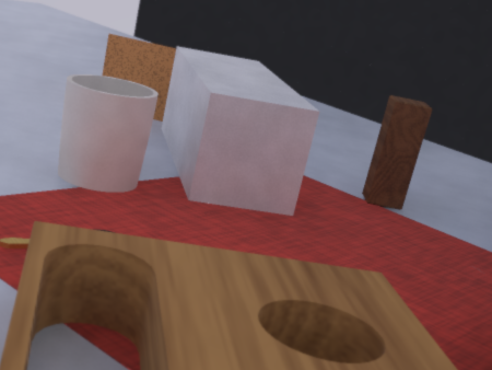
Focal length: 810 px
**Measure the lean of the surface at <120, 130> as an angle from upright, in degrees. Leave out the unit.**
2

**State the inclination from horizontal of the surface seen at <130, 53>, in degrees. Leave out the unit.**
90

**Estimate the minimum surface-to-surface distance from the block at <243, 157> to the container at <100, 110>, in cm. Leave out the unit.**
2.3

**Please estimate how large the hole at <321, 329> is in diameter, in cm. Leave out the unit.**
3.5

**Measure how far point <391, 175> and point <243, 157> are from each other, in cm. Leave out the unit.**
10.4

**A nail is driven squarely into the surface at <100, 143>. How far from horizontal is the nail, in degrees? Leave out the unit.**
3

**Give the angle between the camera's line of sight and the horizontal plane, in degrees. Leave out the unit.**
16

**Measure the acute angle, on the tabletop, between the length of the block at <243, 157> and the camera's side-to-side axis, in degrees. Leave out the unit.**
79

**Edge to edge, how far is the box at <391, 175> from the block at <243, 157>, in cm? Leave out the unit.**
5.4

